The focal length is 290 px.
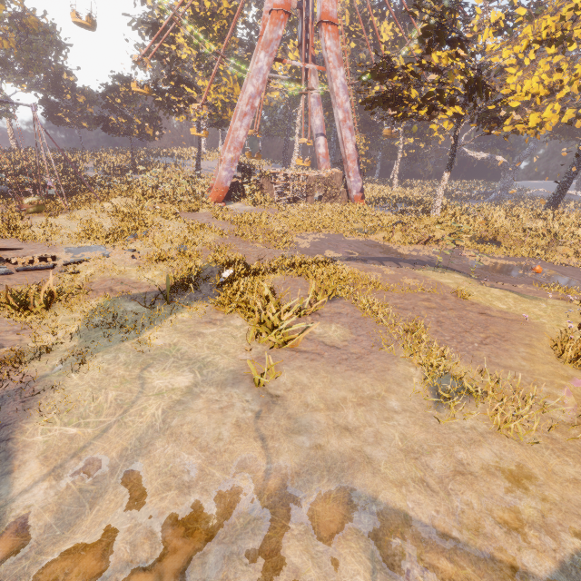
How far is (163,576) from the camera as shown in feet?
9.82

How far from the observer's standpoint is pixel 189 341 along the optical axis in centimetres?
655

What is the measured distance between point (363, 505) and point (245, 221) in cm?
1640

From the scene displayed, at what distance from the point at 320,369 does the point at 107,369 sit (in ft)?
13.4

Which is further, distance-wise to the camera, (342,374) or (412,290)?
(412,290)

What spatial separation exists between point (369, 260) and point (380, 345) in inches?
373

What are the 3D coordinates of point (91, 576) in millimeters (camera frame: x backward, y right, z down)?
(-2947, -2022, 2897)

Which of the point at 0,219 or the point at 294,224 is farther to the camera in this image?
the point at 294,224

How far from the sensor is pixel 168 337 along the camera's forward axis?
6621 mm

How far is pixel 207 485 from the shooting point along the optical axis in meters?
3.86

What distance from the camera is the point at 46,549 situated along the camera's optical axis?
310cm

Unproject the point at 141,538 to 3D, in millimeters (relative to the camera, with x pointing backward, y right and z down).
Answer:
(-3262, -1677, 2788)

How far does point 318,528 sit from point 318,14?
113ft

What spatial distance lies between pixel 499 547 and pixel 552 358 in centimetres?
572

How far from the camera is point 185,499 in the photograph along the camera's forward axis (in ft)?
12.0

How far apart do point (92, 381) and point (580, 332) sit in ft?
41.4

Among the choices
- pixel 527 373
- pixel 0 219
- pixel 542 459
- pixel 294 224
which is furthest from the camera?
pixel 294 224

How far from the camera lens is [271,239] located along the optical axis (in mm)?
16656

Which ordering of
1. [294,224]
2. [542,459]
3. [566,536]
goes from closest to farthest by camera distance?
1. [566,536]
2. [542,459]
3. [294,224]

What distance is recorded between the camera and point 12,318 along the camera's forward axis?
721cm

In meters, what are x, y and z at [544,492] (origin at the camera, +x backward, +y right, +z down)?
(-4.10, 3.58, 2.85)

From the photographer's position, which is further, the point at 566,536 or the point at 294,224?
the point at 294,224

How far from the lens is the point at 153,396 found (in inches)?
198
